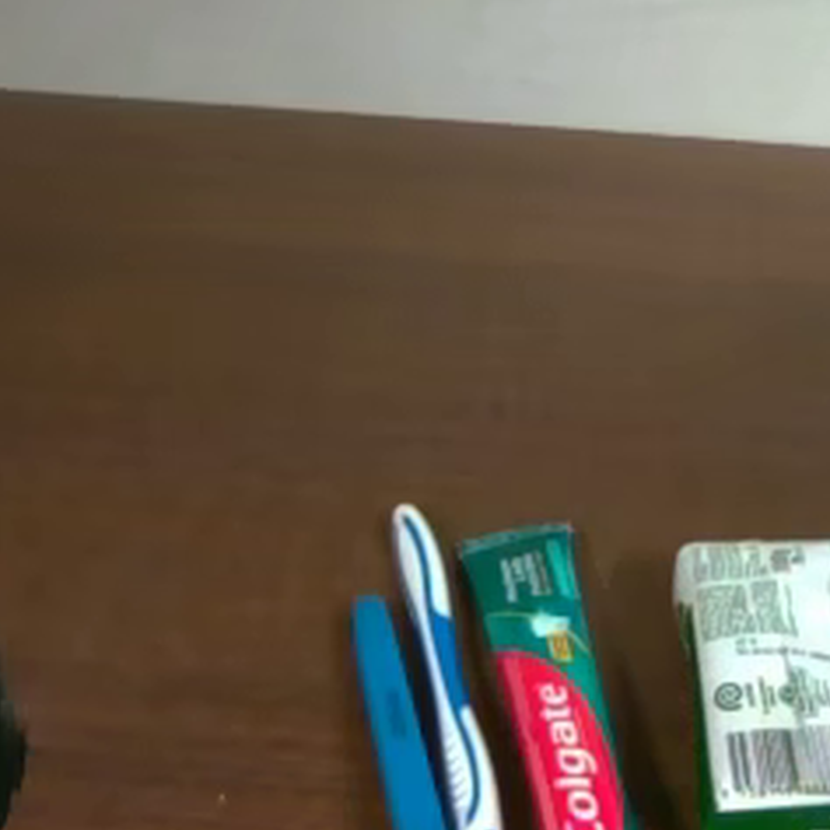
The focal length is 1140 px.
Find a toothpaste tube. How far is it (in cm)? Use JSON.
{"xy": [516, 562], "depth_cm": 32.8}
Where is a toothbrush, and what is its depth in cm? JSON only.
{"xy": [471, 779], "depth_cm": 26.3}
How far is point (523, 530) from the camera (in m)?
0.34
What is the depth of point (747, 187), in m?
0.58
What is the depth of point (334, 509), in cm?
35.8
